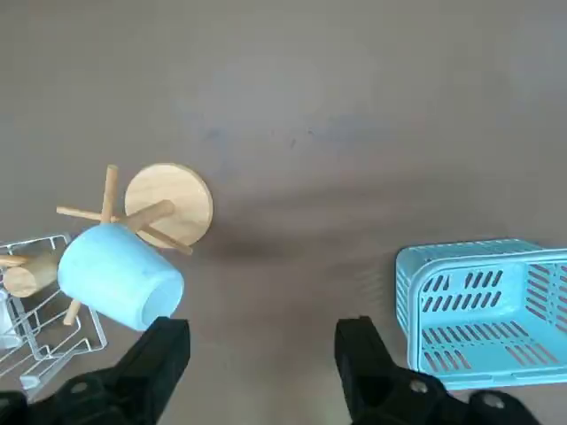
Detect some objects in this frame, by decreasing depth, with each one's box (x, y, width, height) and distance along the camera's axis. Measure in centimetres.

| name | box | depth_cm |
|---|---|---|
| white wire dish rack | [0, 235, 107, 165] | 64.3 |
| light blue plastic basket | [396, 239, 171, 151] | 64.1 |
| light blue cup | [58, 223, 126, 108] | 27.8 |

